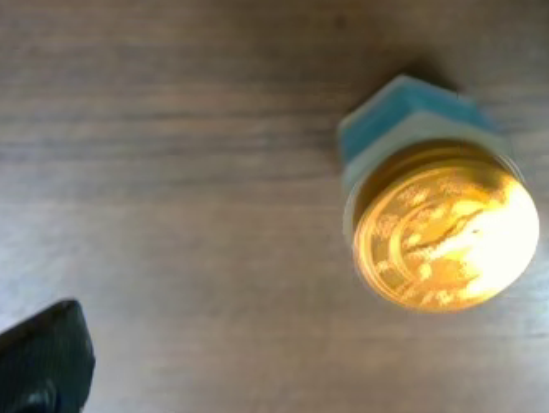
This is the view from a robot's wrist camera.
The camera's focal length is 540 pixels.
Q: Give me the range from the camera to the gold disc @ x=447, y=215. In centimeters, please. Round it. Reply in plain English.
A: Looking through the camera, the gold disc @ x=447, y=215 is about 11 centimeters away.
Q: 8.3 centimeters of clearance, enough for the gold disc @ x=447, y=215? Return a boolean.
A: True
